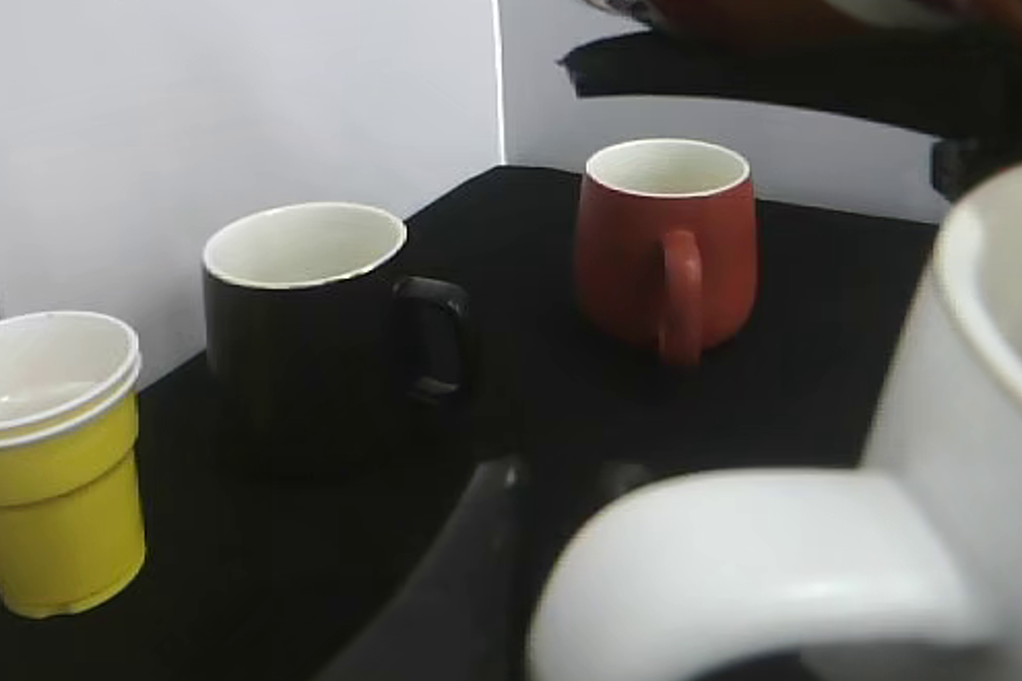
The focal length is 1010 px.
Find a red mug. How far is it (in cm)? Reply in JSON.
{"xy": [665, 236], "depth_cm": 45.3}
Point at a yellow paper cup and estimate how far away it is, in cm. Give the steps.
Location: (48, 461)
Edges: (16, 319), (22, 616)
Span in pixels = √((22 − 16)² + (616 − 319)²) = 297 px
True span ≈ 10.1 cm
Depth = focal length × true span ÷ span in pixels = 1010 × 10.1 ÷ 297 = 34.3 cm
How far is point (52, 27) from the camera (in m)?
0.402
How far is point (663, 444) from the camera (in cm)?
42.3
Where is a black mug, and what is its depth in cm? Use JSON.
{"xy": [321, 322], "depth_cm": 38.3}
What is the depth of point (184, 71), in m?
0.464
